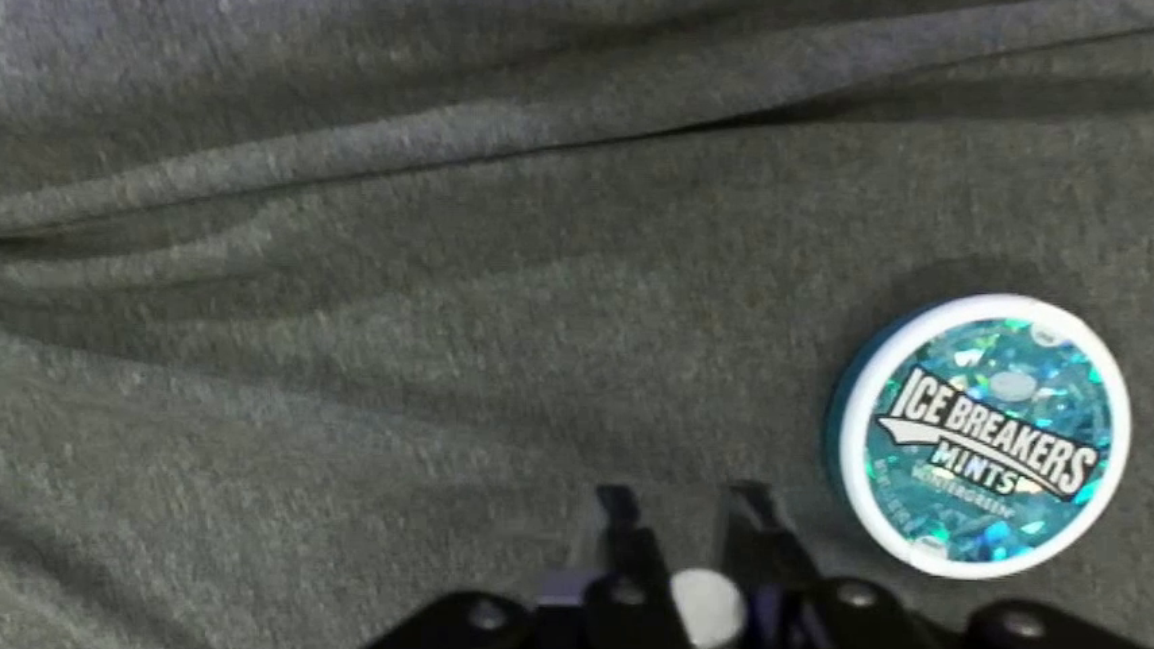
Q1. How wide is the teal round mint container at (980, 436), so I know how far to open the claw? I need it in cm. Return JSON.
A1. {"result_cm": 7.7}

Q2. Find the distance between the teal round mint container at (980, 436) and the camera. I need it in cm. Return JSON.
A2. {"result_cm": 26.5}

